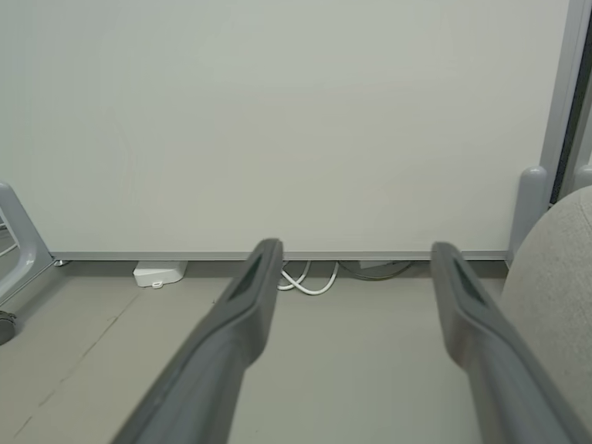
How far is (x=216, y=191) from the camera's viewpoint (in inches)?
27.83

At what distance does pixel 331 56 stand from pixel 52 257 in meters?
0.739

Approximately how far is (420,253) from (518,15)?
405mm

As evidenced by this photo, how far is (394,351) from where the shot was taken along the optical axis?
59.5 centimetres

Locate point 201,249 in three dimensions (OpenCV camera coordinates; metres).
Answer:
(-0.184, 0.055, 0.789)

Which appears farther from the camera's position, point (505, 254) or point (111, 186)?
point (111, 186)

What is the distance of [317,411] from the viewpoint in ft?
1.746

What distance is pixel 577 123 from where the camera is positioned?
0.507m

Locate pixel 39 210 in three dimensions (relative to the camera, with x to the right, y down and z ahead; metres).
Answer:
(-0.504, -0.022, 0.828)

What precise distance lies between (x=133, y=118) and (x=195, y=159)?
11.3 centimetres

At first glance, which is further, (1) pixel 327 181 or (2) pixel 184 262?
(2) pixel 184 262

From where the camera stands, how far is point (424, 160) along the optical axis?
1.922ft

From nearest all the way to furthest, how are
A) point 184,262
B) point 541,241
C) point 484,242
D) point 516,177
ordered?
point 541,241
point 516,177
point 484,242
point 184,262

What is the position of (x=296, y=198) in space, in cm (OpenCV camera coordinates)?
(0.2, -4.2, 67.6)

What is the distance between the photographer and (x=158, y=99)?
2.091 ft

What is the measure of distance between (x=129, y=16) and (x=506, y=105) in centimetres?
55.6

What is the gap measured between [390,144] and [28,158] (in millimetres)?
653

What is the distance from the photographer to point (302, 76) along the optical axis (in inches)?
22.19

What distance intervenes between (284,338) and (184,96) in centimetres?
42.6

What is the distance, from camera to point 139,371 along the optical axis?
2.163 feet

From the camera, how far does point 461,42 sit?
487 mm

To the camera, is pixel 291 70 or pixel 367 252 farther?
pixel 367 252

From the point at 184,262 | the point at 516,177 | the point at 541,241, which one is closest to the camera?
the point at 541,241
